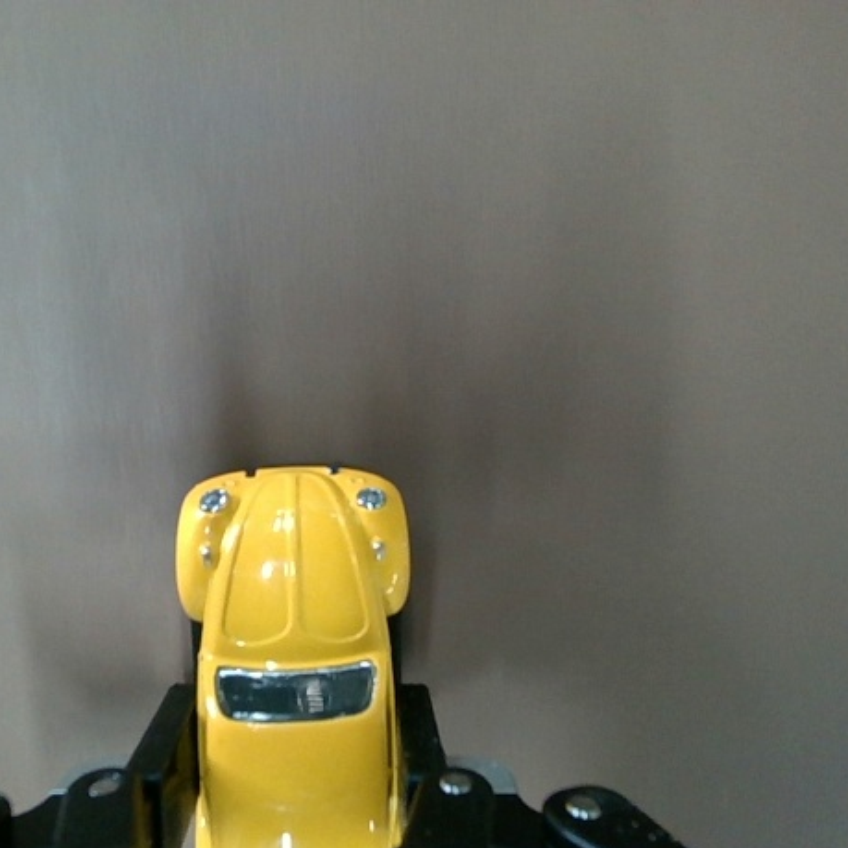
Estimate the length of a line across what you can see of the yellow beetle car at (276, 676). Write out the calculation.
Physical size ≈ 3.6 cm
Edges: (198, 676), (392, 676)
Size in pixels = 392 - 198 = 194 px
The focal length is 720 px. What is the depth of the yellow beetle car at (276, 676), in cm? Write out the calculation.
Depth = focal length · physical size / size in pixels = 720 · 3.6 / 194 = 13.4 cm
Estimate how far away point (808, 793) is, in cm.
17.7
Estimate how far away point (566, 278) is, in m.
0.155
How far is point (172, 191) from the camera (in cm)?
14.6
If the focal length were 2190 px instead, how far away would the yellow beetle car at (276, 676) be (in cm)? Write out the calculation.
Depth = focal length · physical size / size in pixels = 2190 · 3.6 / 194 = 40.6 cm
